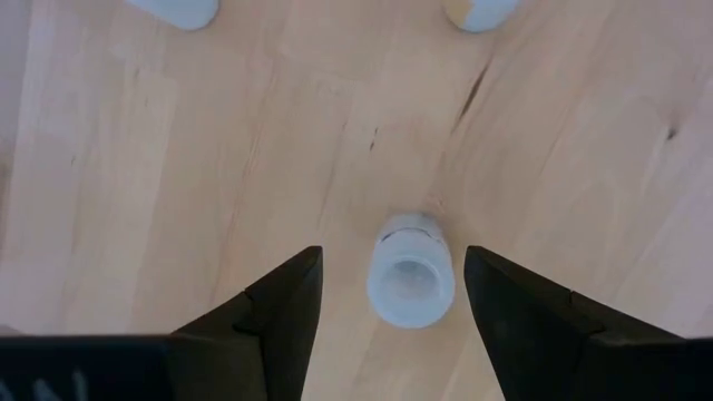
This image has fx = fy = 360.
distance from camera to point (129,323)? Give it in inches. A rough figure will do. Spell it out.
nine inches
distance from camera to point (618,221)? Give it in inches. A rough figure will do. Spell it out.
seven inches
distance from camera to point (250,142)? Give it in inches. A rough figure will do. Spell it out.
seven inches
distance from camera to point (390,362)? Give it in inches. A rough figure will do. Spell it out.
eight inches
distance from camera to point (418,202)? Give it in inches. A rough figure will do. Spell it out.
seven inches
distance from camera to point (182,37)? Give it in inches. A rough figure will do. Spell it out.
seven inches
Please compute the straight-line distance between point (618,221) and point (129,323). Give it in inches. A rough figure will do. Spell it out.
eleven inches
